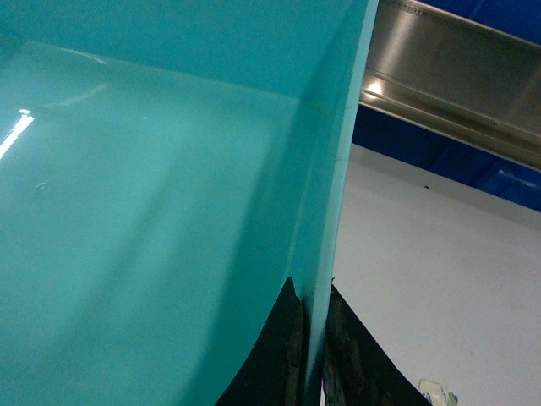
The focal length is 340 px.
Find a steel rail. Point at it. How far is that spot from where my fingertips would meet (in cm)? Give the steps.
Where the fingertips would meet: pixel (307, 288), depth ≈ 10.1 cm
Steel rail: pixel (448, 76), depth ≈ 31.7 cm
Ahead = object depth − fingertip depth = 31.7 − 10.1 = 21.6 cm
Right of the fingertips ≈ 15.1 cm
Down from the fingertips ≈ -14.9 cm
Distance = √(ahead² + right² + down²) = √(21.6² + 15.1² + (-14.9)²) = 30.3 cm
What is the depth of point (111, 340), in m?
0.169
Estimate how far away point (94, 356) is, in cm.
16.5
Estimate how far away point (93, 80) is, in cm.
23.1
